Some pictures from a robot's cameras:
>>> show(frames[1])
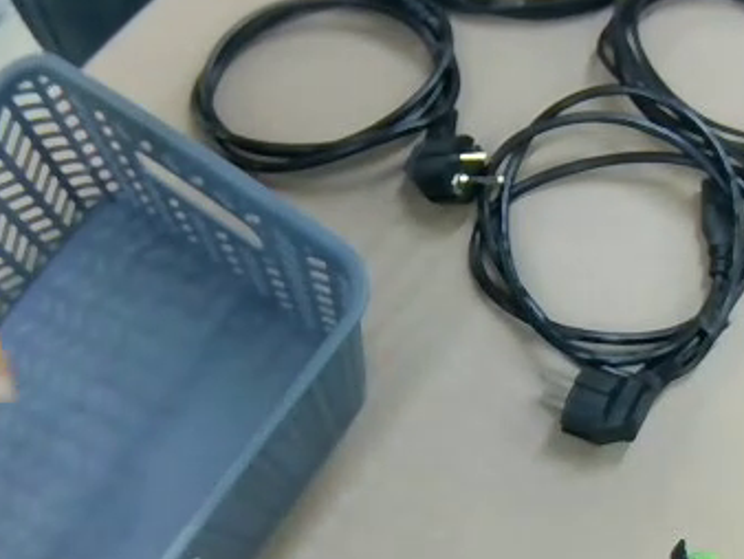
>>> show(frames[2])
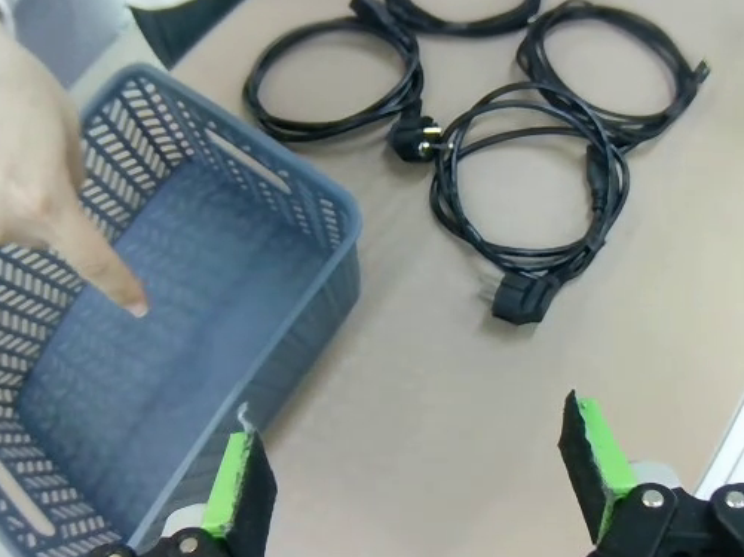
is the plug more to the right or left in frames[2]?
Right.
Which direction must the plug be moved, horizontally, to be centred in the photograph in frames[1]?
Left.
